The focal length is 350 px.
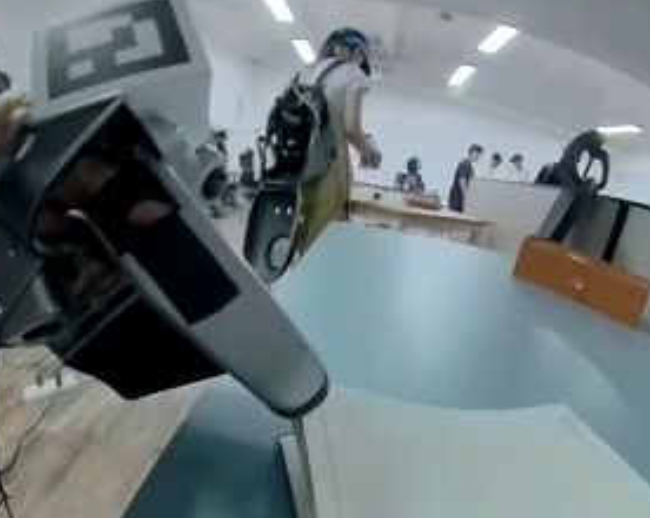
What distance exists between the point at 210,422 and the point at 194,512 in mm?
59

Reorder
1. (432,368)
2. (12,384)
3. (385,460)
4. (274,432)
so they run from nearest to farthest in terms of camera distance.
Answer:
(385,460) < (274,432) < (432,368) < (12,384)

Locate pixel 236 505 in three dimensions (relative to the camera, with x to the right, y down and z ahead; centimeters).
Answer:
(-4.0, 10.1, 12.3)

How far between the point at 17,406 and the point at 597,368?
72.43 inches

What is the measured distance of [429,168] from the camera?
4994 millimetres

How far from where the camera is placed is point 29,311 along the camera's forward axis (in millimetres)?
117

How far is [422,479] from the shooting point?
0.14 metres

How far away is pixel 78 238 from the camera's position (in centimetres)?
12.5

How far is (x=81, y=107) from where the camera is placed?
11.3cm

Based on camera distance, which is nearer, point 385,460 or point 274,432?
point 385,460

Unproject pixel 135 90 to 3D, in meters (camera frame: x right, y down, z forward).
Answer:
(-0.064, -0.062, 0.121)

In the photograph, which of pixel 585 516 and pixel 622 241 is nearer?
pixel 585 516

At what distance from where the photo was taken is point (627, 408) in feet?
0.76

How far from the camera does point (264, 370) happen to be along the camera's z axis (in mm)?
114

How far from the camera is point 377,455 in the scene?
0.485ft

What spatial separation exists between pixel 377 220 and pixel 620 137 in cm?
445.5

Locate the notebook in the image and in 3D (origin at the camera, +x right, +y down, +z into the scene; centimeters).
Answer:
(488, 493), at (7.8, 10.3, 12.8)

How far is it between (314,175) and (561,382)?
4.484 feet
